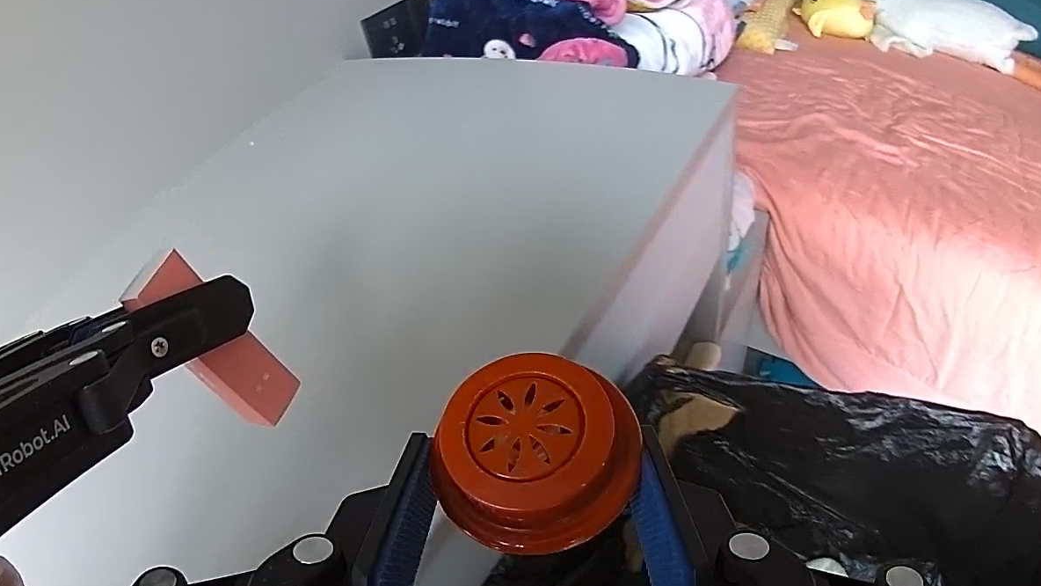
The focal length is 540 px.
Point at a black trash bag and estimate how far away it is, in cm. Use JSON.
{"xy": [884, 477], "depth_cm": 28.8}
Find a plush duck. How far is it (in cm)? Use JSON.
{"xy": [911, 15], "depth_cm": 100.2}
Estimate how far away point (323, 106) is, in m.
0.51
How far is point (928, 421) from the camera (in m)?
0.26
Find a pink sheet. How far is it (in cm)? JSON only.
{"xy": [972, 248], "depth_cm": 60.1}
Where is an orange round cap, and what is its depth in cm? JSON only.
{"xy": [537, 468], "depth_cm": 9.7}
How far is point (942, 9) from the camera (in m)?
0.95
